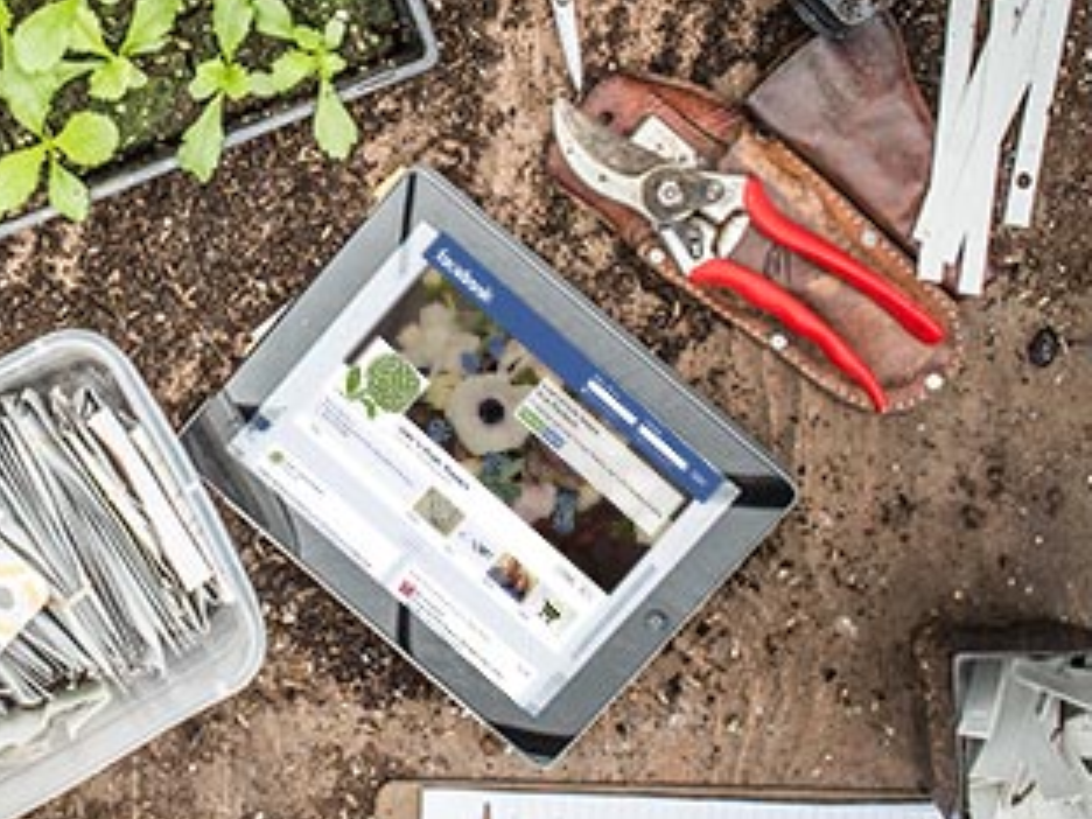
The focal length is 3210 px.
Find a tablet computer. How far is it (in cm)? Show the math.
Location: (484, 463)
Edge pixels: (288, 309), (680, 624)
Size in the image = √((680 - 288)² + (624 - 309)²) = 503 px
True size ≈ 23.5 cm
Depth = focal length × true size / size in the image = 3210 × 23.5 / 503 = 150.0 cm
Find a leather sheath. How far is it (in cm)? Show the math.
Location: (771, 260)
Edge pixels: (596, 85), (939, 383)
Size in the image = √((939 - 596)² + (383 - 85)²) = 454 px
True size ≈ 21.1 cm
Depth = focal length × true size / size in the image = 3210 × 21.1 / 454 = 149.2 cm
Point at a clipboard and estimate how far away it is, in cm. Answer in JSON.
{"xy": [834, 799], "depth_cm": 152.1}
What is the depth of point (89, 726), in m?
1.486
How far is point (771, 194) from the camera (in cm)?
147.9
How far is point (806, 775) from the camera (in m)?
1.523
